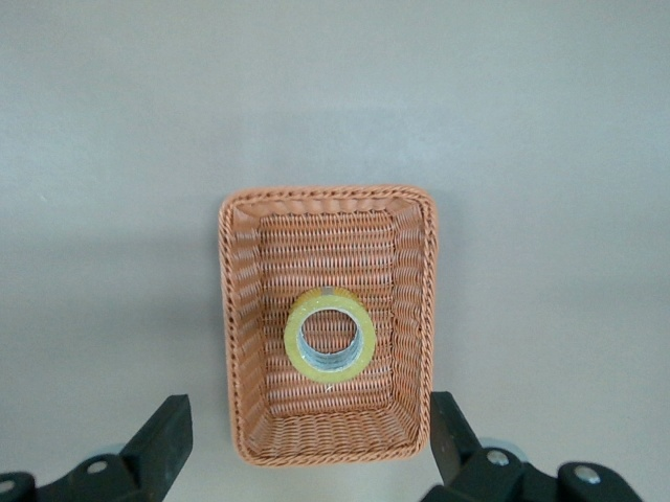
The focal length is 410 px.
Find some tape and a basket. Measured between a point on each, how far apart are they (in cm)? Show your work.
Tape: pixel (327, 368), depth ~ 49.9 cm
Basket: pixel (294, 240), depth ~ 50.8 cm
Gap across the image ~ 16.4 cm
Depth gap = 50.8 - 49.9 = 0.9 cm
Distance = sqrt(gap across the image**2 + depth gap**2) = sqrt(16.4**2 + 0.9**2) = 16.4 cm
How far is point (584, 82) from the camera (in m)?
0.50
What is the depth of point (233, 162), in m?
0.49
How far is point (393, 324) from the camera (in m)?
0.53
